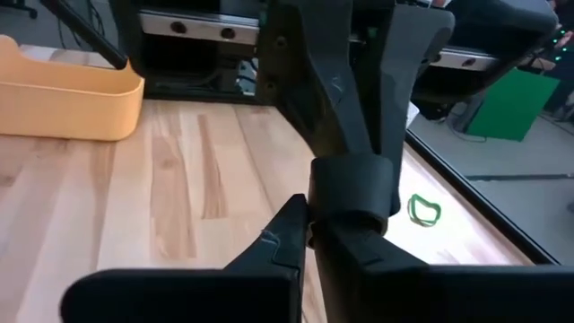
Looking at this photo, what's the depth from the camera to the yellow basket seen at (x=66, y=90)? 33.5 cm
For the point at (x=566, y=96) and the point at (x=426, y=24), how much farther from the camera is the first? 376.4 cm
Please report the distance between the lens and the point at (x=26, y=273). 24.2 cm
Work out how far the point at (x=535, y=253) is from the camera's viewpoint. 40.4 cm
